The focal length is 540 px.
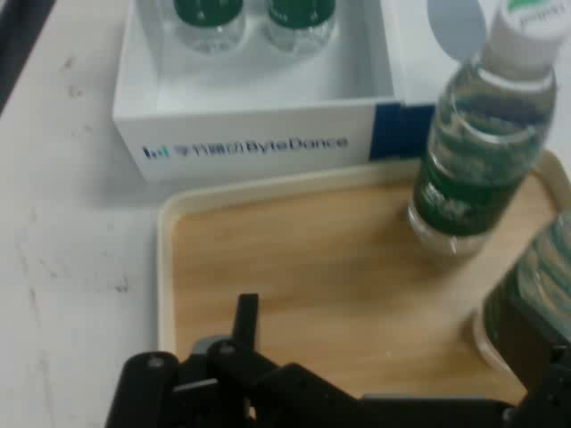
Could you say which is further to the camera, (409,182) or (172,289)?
(409,182)

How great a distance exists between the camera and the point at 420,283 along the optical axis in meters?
0.369

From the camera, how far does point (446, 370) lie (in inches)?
13.39

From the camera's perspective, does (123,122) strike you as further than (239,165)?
No

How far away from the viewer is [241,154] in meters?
0.399

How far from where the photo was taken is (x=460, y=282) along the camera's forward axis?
1.207 ft

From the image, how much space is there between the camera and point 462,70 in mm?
274

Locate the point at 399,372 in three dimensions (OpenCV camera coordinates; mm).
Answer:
(71, 100, 341)

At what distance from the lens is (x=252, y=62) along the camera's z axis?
1.581ft

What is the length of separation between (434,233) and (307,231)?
90mm

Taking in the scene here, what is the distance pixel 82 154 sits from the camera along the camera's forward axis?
0.448 meters

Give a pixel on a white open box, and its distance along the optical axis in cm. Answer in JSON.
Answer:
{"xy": [250, 147], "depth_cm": 39.2}

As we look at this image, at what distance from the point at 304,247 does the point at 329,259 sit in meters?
0.020

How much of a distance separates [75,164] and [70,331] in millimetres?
143

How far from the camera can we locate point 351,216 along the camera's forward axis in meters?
0.398

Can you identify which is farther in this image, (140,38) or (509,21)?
(140,38)

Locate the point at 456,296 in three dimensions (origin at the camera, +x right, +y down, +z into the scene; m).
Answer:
(0.114, 0.056, 0.363)

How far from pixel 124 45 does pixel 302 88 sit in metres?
0.148
